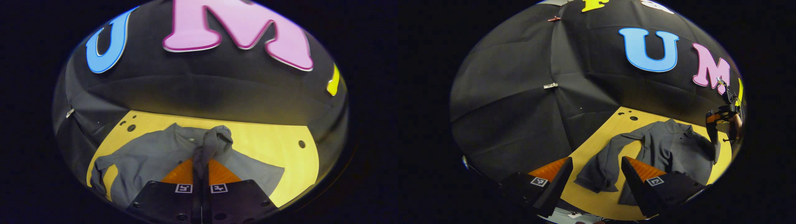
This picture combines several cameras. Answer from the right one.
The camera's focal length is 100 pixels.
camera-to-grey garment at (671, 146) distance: 13.1 inches.
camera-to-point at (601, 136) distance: 17.5 inches.
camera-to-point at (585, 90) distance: 26.8 inches.
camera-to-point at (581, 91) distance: 26.6 inches.
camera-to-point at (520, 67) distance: 14.6 inches.
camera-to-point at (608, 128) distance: 19.8 inches.
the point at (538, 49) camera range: 16.4 inches.
